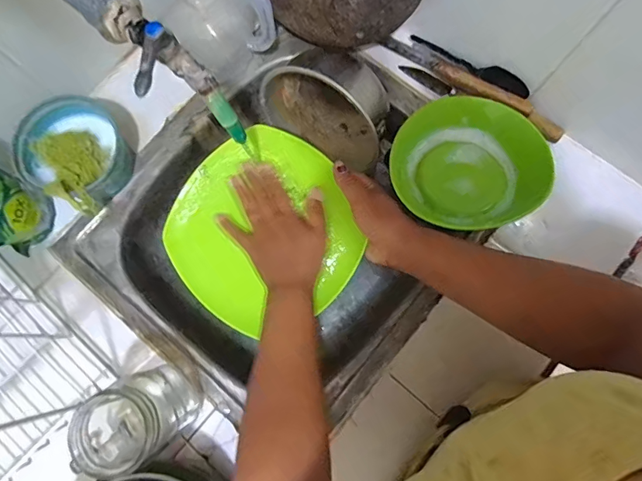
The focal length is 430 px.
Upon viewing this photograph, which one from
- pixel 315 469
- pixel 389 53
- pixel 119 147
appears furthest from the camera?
pixel 389 53

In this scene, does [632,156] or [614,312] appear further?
[632,156]

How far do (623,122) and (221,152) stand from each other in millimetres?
452

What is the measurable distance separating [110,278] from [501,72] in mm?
512

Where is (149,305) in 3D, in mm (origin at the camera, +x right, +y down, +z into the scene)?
(-202, 77, 503)

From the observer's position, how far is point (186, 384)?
474 millimetres

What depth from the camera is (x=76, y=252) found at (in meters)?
0.511

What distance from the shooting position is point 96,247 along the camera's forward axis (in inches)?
20.29

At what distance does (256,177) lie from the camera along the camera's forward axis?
505 millimetres

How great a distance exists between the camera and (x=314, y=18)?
47.0cm

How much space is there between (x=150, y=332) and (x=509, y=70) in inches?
19.81

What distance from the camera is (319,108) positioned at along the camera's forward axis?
62.6 centimetres

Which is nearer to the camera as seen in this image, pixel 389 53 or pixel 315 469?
pixel 315 469

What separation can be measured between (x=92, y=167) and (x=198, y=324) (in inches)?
9.24

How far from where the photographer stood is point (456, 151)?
0.513 meters

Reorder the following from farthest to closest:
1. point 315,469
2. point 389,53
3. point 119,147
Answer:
point 389,53 → point 119,147 → point 315,469

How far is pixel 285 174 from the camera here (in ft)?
1.649

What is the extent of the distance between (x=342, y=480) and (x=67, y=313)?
358 millimetres

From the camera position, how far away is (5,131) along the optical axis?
0.465m

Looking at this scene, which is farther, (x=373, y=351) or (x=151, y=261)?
(x=151, y=261)

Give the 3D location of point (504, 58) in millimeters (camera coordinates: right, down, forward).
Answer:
(200, -200, 470)

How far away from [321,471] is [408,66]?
0.458 meters

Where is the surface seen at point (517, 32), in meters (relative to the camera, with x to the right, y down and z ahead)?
(0.197, -0.210, 0.432)
